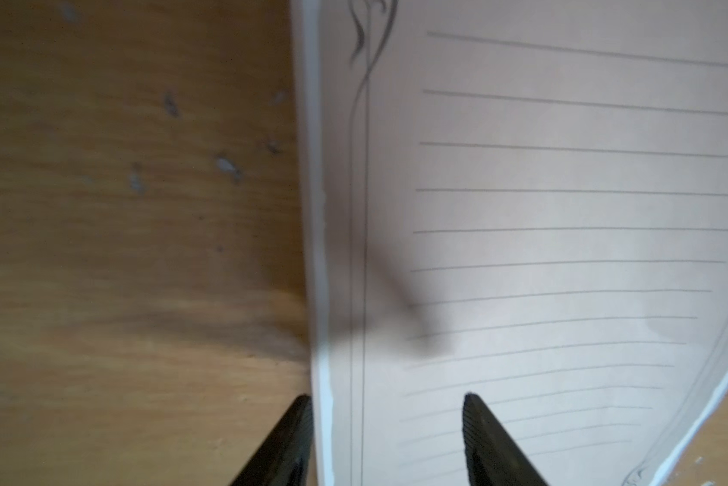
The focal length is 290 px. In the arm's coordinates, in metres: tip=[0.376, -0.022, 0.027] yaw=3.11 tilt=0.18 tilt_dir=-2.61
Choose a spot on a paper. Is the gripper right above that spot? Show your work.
Paper: at (542, 142)
Where the gripper would land: (375, 372)
Error right in the picture ≈ 0.048 m
Error up in the picture ≈ 0.077 m
Picture right, in the arm's axes = (cos(yaw), sin(yaw)) = (cos(3.11), sin(3.11)) = (-1.000, 0.032)
Picture up, in the arm's axes = (-sin(yaw), cos(yaw)) = (-0.032, -1.000)
Move = error right × picture right + error up × picture up = 0.048 × (-1.000, 0.032) + 0.077 × (-0.032, -1.000) = (-0.050, -0.075) m
New position = tip + move = (0.376, -0.022) + (-0.050, -0.075) = (0.326, -0.097) m
Distance to move = √((-0.050)² + (-0.075)²) = 0.090 m
Lined up (within 0.02 m)? 0.090 ≥ 0.02, so no
